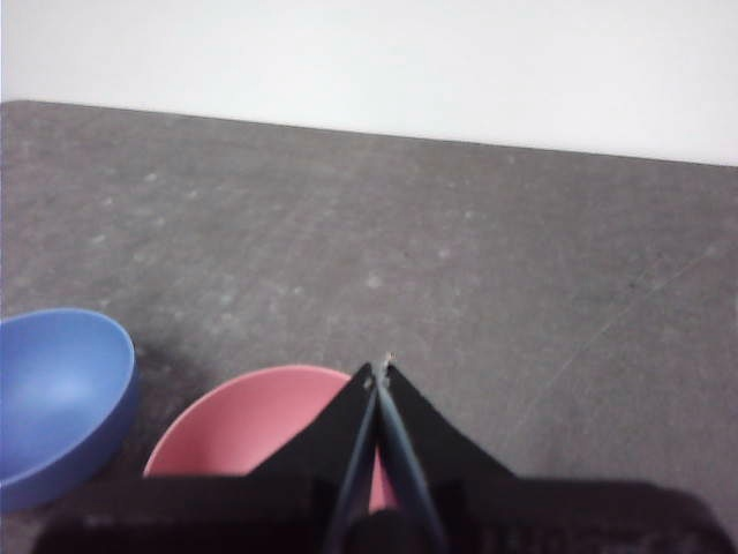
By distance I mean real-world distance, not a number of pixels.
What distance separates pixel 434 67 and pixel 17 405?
0.610 m

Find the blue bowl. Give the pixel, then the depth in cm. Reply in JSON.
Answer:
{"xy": [52, 394], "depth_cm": 40.3}

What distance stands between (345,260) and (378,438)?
440 millimetres

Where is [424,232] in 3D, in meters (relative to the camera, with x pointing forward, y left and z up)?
(0.589, -0.053, 0.049)

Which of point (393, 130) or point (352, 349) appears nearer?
point (352, 349)

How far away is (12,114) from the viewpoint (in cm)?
86.4

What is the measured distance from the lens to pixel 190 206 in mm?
638

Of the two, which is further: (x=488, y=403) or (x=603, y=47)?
(x=603, y=47)

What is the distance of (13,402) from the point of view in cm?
39.2

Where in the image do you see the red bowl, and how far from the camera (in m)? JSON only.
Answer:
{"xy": [260, 421], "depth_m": 0.352}

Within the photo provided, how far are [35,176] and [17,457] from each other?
0.467 m

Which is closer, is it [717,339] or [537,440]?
[537,440]

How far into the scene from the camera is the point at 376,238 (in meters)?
0.582

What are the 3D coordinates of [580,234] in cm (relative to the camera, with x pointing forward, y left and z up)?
(58.2, -22.6, 4.5)

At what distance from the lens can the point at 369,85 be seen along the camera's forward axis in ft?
2.474

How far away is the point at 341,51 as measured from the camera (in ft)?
2.399

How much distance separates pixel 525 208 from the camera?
0.624 meters

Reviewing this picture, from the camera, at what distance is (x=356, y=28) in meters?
0.708

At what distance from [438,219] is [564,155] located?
0.247 m
